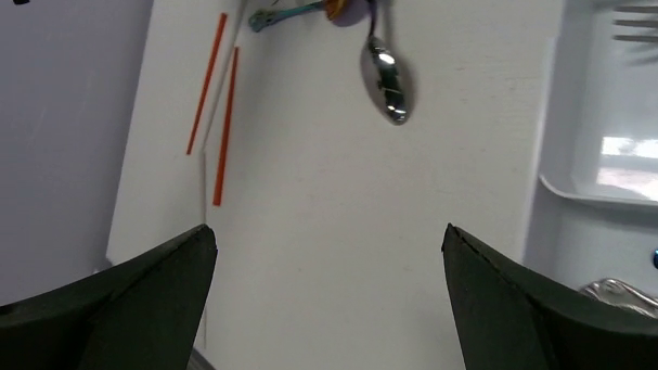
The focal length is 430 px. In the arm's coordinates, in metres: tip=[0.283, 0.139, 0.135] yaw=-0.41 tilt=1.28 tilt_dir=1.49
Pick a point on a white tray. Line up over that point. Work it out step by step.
White tray: at (579, 242)
Spot straight below the gripper: (499, 256)
Error right in the image ≈ 0.042 m
Error up in the image ≈ 0.004 m
Image right, in the arm's axes = (cos(yaw), sin(yaw)) = (cos(-0.41), sin(-0.41)) = (0.917, -0.399)
Image up, in the arm's axes = (-sin(yaw), cos(yaw)) = (0.399, 0.917)
Move = error right · image right + error up · image up = 0.042 · (0.917, -0.399) + 0.004 · (0.399, 0.917) = (0.040, -0.013) m
New position = tip + move = (0.283, 0.139) + (0.040, -0.013) = (0.323, 0.126) m
Length of the move = √(0.040² + (-0.013)²) = 0.042 m
Lined up already (within 0.02 m)? 0.042 ≥ 0.02, so no
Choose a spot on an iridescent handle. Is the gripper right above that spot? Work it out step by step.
Iridescent handle: at (263, 17)
Spot straight below the gripper: (499, 256)
Error right in the image ≈ -0.244 m
Error up in the image ≈ 0.270 m
Image right, in the arm's axes = (cos(yaw), sin(yaw)) = (cos(-0.41), sin(-0.41)) = (0.917, -0.399)
Image up, in the arm's axes = (-sin(yaw), cos(yaw)) = (0.399, 0.917)
Move = error right · image right + error up · image up = -0.244 · (0.917, -0.399) + 0.270 · (0.399, 0.917) = (-0.116, 0.345) m
New position = tip + move = (0.283, 0.139) + (-0.116, 0.345) = (0.167, 0.484) m
Length of the move = √((-0.116)² + 0.345²) = 0.364 m
Lined up (within 0.02 m)? 0.364 ≥ 0.02, so no
